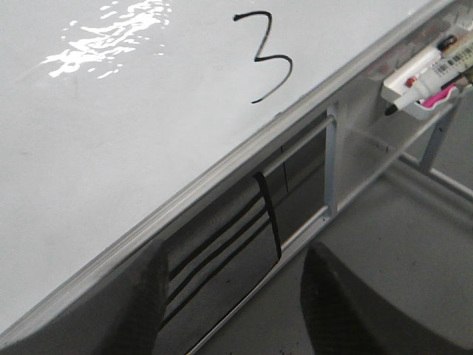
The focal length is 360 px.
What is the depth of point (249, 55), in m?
0.347
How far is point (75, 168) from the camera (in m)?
0.292
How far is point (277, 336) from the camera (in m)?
1.021
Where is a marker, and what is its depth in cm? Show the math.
Location: (457, 62)
Opposite edges: (426, 70), (441, 90)
Span in pixels = sqrt((441 - 426)^2 + (90 - 70)^2) = 25 px
Physical span: about 3.5 cm
Distance = focal length * physical span / span in pixels = 360 * 3.5 / 25 = 50.4 cm
